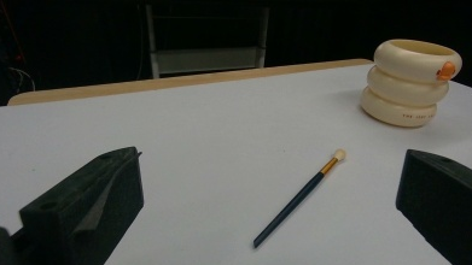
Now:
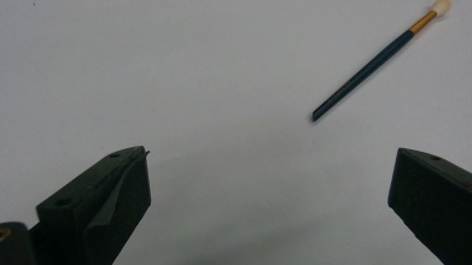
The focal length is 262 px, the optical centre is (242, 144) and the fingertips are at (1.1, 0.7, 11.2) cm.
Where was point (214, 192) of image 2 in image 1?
out of view
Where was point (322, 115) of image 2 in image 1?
[262, 242]
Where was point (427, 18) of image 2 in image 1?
[332, 163]
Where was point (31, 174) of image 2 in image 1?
out of view
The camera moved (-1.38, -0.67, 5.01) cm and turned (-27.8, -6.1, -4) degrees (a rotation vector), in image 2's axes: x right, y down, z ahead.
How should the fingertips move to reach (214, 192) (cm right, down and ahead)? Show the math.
In image 1: out of view, so can't triangulate
Depth ≈ 13.4 cm
Right of the camera = (x − centre x) × depth / focal length = (214 − 242) × 13.4 / 262 = -1.4 cm
Down from the camera = (y − centre y) × depth / focal length = (192 − 144) × 13.4 / 262 = 2.5 cm
From the fingertips = (right, down, depth) − fingertips = (-1.4, 2.5, 13.4) − (1.1, 0.7, 11.2) = (-2.5, 1.8, 2.2) cm
Between the fingers? no
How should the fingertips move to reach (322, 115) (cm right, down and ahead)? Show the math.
In image 1: (262, 242)
Lens distortion: small
Corrected for the turn = (262, 242) rotated by (27.8, 6.1, 4) degrees = (287, 113)
Shift in x = 287 − 322 = -35 px
Pixels from centre = 287 − 242 = 45 px
Depth = (focal length × move right − pixels from centre × move ahead) / shift = (262 × (-1.38) − 45 × 5.01) / (-35) = (-361.56 − 225.45) / (-35) = -587.01 / (-35) = 16.8 cm
Right of the camera = (x − centre x) × depth / focal length = (322 − 242) × 16.8 / 262 = 5.1 cm
Down from the camera = (y − centre y) × depth / focal length = (115 − 144) × 16.8 / 262 = -1.9 cm
From the fingertips = (right, down, depth) − fingertips = (5.1, -1.9, 16.8) − (1.1, 0.7, 11.2) = (4.0, -2.6, 5.6) cm
Between the fingers? no
